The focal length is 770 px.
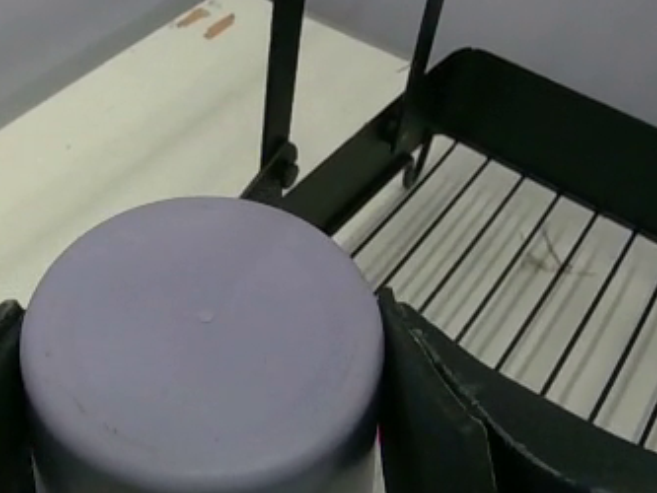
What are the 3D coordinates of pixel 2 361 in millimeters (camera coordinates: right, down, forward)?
(-49, 17, 111)

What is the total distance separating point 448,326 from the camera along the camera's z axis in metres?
0.31

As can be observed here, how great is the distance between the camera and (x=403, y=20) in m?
0.50

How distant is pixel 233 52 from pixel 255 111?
0.185 feet

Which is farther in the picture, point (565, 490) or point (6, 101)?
point (6, 101)

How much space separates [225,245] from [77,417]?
0.04 meters

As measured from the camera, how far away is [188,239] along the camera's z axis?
5.21 inches

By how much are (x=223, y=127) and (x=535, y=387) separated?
0.654ft

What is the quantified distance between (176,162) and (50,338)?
10.38 inches

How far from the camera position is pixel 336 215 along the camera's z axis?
320 millimetres

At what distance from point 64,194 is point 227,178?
78 mm

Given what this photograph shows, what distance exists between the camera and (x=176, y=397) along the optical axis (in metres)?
0.11

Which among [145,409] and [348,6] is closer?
[145,409]

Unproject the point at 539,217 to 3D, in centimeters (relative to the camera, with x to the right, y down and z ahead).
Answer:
(9.5, -1.3, 36.3)

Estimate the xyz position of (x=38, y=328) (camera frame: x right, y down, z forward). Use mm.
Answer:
(-45, 13, 116)

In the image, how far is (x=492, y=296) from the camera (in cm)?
32.7

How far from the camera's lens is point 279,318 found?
123 mm

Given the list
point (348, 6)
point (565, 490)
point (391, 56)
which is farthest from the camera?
point (348, 6)

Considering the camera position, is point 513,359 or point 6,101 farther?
point 6,101

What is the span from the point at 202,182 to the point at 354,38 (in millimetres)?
163

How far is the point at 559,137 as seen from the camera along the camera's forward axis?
34.7 centimetres

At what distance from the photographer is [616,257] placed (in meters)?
0.35

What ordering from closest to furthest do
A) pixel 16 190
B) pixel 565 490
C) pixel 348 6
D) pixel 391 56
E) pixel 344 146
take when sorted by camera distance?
pixel 565 490 → pixel 344 146 → pixel 16 190 → pixel 391 56 → pixel 348 6
